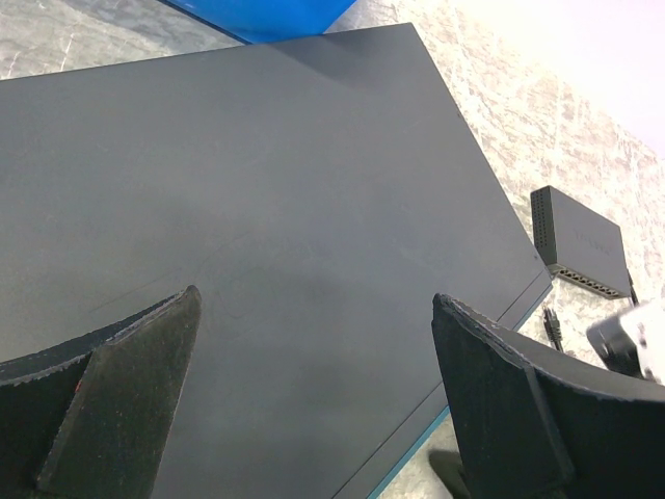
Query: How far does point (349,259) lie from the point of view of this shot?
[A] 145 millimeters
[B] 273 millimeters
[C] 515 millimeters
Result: B
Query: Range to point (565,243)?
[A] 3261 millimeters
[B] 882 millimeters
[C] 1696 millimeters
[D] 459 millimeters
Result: D
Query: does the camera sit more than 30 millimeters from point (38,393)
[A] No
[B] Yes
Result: B
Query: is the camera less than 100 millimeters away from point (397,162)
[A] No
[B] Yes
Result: A
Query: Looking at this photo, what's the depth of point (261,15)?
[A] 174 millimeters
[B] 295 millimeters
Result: B
